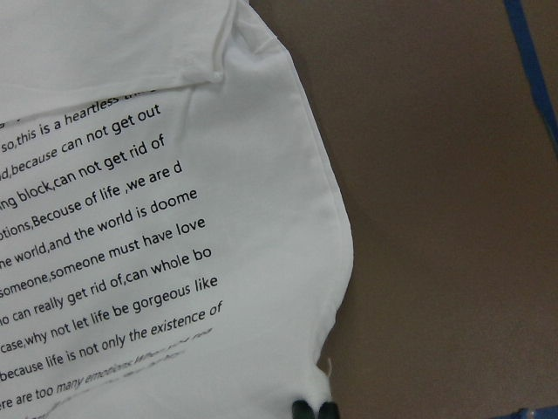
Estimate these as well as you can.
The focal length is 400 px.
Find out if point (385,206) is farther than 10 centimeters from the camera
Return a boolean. true
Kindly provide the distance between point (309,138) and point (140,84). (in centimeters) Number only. 13.4
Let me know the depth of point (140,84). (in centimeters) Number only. 30.3
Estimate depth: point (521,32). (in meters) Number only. 0.259
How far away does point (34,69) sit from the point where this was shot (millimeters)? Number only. 319
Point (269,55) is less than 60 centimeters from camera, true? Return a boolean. true
